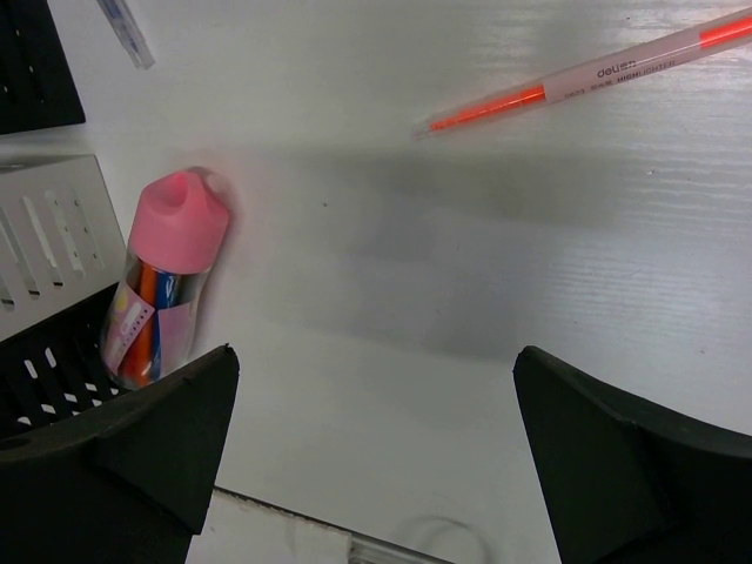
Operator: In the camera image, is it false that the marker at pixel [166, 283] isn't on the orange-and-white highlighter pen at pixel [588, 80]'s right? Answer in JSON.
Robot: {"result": "no"}
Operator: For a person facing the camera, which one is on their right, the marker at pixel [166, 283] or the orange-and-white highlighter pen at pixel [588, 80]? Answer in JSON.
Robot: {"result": "the marker"}
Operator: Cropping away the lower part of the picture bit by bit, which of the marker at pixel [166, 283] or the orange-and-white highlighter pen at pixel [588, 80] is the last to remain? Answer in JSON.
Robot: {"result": "the orange-and-white highlighter pen"}
